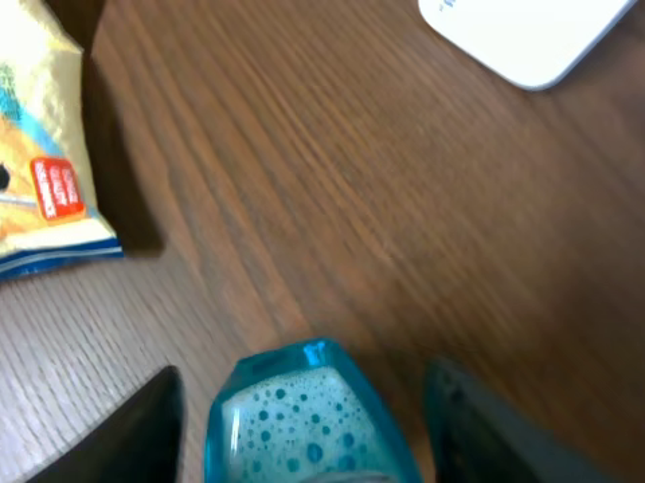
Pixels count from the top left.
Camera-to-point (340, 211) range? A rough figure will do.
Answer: 9 inches
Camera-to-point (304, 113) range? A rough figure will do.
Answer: 9 inches
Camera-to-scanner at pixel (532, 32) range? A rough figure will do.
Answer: 8 inches
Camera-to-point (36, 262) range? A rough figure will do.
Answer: 7 inches
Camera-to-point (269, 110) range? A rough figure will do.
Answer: 9 inches
